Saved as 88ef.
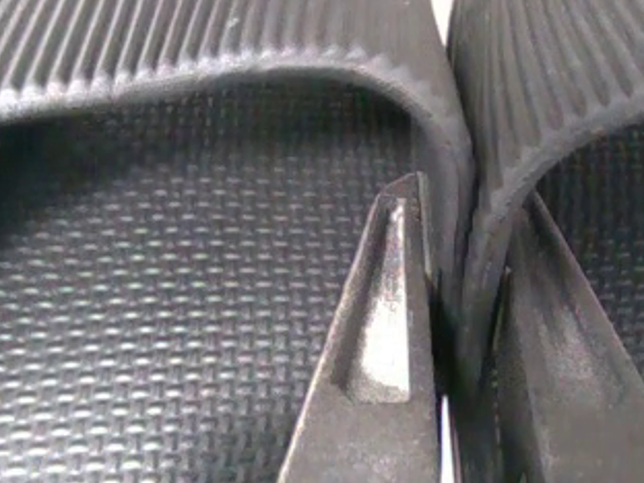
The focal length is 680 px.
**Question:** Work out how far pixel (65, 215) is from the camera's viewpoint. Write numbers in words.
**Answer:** fifteen centimetres

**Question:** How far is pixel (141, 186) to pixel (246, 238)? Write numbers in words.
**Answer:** three centimetres

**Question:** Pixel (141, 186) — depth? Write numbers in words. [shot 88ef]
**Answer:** fifteen centimetres

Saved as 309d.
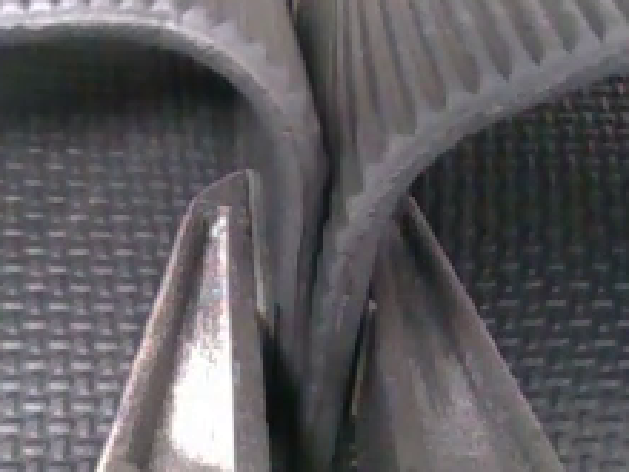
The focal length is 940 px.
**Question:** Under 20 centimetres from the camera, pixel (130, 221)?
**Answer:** yes

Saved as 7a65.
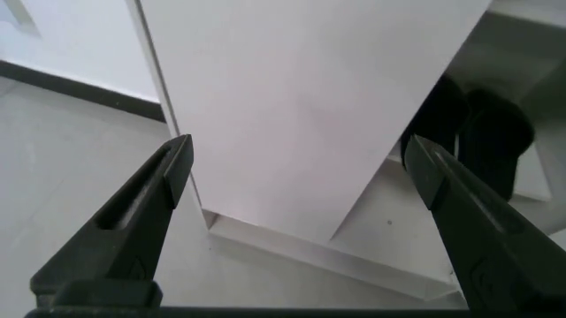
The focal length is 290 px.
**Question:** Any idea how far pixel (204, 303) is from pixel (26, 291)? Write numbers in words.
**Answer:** thirty centimetres

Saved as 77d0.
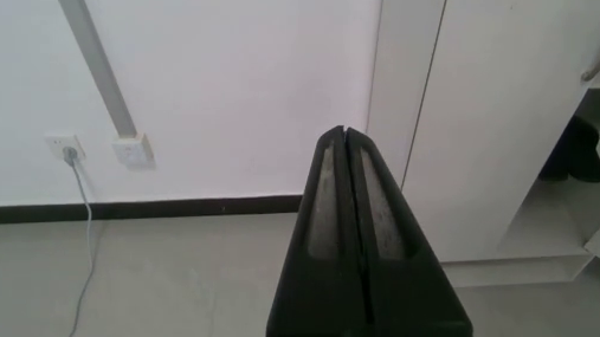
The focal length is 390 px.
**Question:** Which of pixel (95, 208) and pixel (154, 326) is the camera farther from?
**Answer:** pixel (95, 208)

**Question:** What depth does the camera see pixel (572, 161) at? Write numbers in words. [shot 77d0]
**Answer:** sixty centimetres

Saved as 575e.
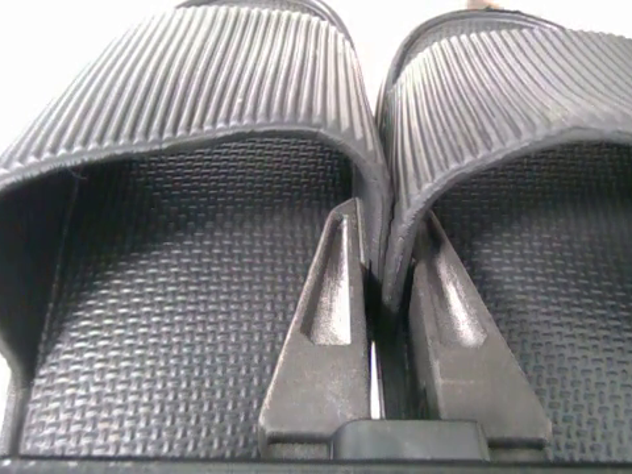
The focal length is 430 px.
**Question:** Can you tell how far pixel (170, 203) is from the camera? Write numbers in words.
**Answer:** thirteen centimetres

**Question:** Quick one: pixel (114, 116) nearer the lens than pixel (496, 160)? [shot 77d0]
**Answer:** no

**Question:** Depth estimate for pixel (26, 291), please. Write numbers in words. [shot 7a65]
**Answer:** forty-eight centimetres

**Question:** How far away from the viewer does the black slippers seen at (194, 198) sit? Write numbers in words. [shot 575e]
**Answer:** thirteen centimetres

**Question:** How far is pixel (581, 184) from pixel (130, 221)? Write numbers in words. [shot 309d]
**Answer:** seven centimetres

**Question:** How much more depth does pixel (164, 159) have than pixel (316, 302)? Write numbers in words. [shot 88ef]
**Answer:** two centimetres

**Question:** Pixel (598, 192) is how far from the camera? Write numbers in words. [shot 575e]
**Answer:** twelve centimetres

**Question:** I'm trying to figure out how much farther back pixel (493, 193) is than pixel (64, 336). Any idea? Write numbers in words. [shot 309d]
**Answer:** two centimetres

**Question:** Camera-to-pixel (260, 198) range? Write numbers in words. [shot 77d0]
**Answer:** eighty-five centimetres

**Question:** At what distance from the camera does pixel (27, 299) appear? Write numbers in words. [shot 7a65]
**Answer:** forty-eight centimetres

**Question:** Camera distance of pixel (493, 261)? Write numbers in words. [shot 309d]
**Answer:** fifteen centimetres

